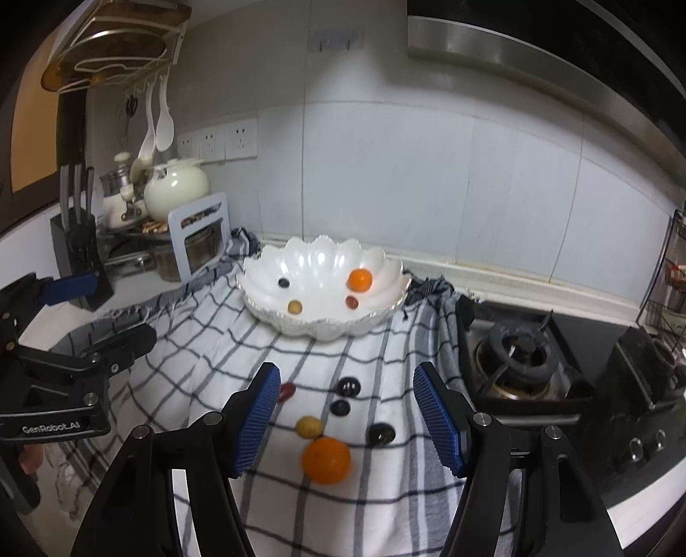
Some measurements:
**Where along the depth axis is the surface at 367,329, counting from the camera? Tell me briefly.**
Roughly 360 mm from the viewpoint.

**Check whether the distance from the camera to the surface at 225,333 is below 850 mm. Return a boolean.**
true

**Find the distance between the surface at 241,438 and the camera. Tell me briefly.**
It's 68 mm away.

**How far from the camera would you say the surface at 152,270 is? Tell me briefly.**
It's about 546 mm away.

